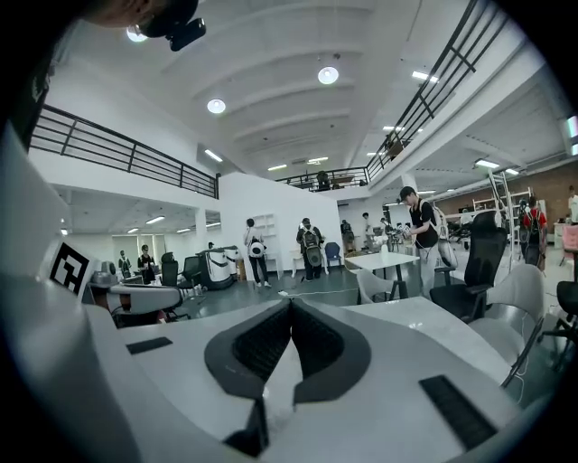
How far does the point at [405, 319] lie from the point of view of this shot? Report lengths in metres.

Approximately 0.45 m.

Find the depth of the point at [323, 161]. Report lengths in metres.

7.65 m or so.

Identify the one closer to the camera: the point at [349, 203] or the point at [300, 159].

The nearer one is the point at [349, 203].

